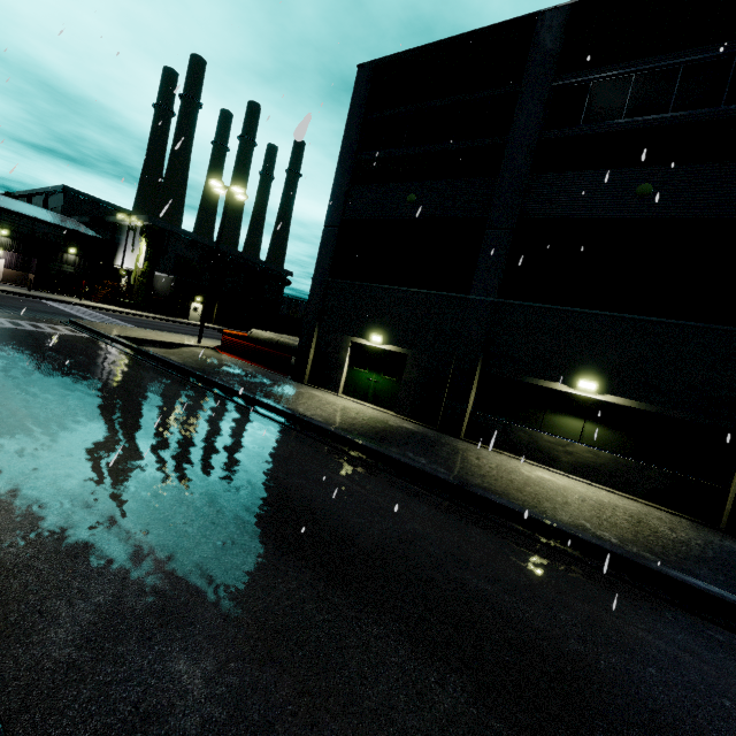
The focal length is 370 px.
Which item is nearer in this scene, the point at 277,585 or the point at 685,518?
the point at 277,585

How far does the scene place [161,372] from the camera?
13648mm

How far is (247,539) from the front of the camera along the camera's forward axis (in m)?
4.70

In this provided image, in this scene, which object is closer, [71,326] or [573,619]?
[573,619]

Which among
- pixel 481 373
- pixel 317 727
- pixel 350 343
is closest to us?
pixel 317 727

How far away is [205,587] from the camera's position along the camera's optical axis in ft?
12.3

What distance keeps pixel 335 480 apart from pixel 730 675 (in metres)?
5.85

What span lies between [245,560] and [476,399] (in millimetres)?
10586

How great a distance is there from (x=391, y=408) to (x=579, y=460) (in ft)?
22.7

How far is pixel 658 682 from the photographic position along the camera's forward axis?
388 centimetres

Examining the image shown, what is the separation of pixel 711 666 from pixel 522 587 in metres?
2.10

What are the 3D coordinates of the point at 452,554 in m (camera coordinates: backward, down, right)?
(-5.48, 2.78, 1.26)

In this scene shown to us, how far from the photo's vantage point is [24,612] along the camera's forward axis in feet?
9.96

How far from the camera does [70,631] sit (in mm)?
2961

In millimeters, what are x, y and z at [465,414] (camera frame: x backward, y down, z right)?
(-13211, 1672, 3489)

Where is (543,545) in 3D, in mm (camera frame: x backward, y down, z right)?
(-6473, 3125, 3085)

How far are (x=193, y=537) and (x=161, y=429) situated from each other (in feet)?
13.5

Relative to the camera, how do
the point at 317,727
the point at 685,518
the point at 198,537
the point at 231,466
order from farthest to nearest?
the point at 685,518, the point at 231,466, the point at 198,537, the point at 317,727

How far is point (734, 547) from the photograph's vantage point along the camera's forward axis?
832 centimetres

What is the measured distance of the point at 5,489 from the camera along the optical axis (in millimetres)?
4598

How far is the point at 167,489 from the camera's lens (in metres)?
5.48

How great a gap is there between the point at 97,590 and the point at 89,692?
3.45 ft

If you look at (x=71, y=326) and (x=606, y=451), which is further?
(x=71, y=326)
